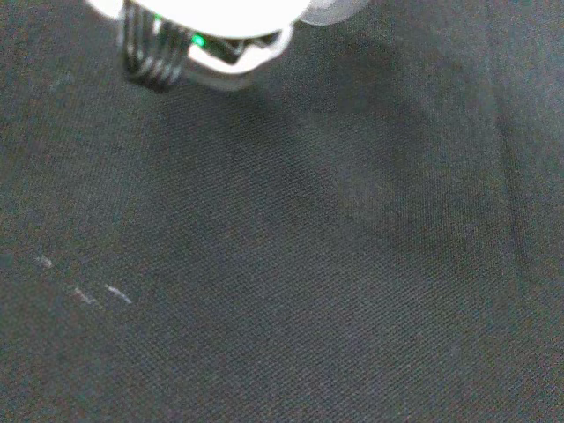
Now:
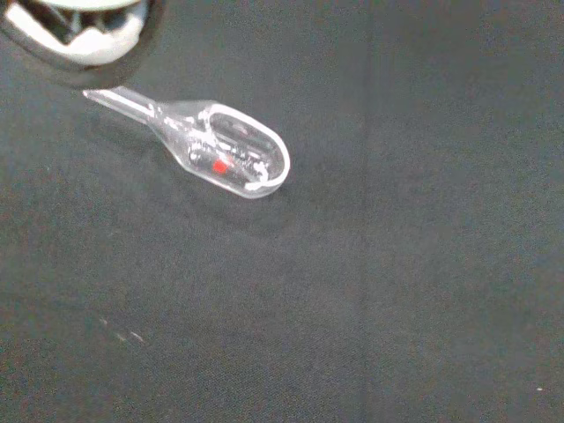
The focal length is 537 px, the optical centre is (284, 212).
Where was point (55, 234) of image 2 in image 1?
out of view
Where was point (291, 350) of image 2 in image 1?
[402, 323]
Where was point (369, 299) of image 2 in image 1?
[517, 231]
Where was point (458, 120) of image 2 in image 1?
out of view
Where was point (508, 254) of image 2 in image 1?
out of view
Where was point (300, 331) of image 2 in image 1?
[413, 288]
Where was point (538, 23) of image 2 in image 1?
out of view
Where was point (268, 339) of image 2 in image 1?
[361, 303]
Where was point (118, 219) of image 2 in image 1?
[67, 60]
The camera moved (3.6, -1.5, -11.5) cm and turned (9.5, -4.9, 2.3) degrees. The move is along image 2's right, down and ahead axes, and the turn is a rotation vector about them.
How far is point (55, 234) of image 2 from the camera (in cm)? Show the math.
In image 1: out of view, so can't triangulate
Depth by eye ≈ 23.3 cm
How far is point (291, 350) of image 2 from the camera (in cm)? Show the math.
In image 1: (402, 323)
Lens distortion: small
With the camera's turn undone = (402, 323) rotated by (-9.5, 4.9, -2.3) degrees = (465, 418)
Parallax in x = 465 - 291 = 174 px
Pixels from centre = 465 - 284 = 181 px
Depth = (focal length · move right - pixels from centre · move ahead) / parallax = (537 · 3.6 - 181 · (-11.5)) / 174 = (1933.2 - (-2081.5)) / 174 = 4014.7 / 174 = 23.1 cm
